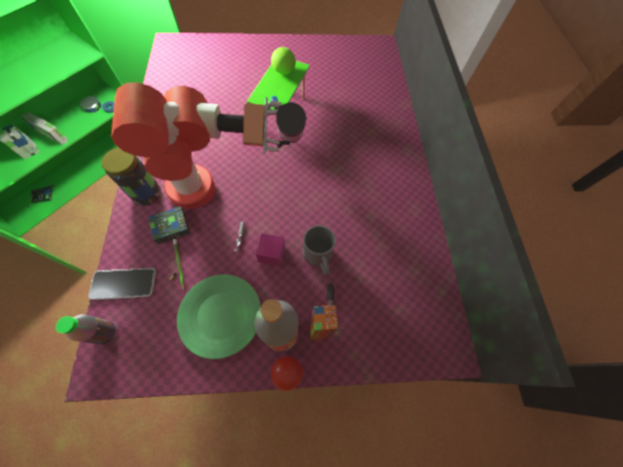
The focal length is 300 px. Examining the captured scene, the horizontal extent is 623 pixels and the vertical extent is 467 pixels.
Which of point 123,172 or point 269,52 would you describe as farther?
point 269,52

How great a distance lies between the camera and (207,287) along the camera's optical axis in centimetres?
72.6

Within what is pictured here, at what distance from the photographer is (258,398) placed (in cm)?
127.1

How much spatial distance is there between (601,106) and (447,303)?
2033 millimetres

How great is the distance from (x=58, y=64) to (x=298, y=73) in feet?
3.694

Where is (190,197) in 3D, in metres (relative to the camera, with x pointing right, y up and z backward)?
(-0.318, 0.096, -0.800)

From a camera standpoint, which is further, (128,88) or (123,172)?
(123,172)

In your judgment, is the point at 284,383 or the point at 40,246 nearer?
the point at 284,383

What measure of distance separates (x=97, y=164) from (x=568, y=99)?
283.5 cm

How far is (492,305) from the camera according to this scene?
638 mm

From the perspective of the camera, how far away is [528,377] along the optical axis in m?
0.544

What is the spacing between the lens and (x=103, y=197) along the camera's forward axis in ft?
5.352

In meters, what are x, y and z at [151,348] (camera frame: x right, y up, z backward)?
(-0.356, -0.256, -0.676)

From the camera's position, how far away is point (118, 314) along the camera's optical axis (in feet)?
2.307

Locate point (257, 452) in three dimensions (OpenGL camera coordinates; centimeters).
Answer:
(-21.2, -86.0, -119.3)

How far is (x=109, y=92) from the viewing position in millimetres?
1582

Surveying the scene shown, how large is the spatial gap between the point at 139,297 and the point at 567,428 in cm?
170.9

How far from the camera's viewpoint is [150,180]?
77.4cm

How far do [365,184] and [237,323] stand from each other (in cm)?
51.2

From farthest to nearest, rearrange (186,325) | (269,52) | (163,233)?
(269,52) → (163,233) → (186,325)

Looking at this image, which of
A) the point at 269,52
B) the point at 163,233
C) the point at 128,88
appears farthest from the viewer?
the point at 269,52

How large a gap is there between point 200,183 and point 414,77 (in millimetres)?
763

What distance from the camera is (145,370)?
2.160 ft
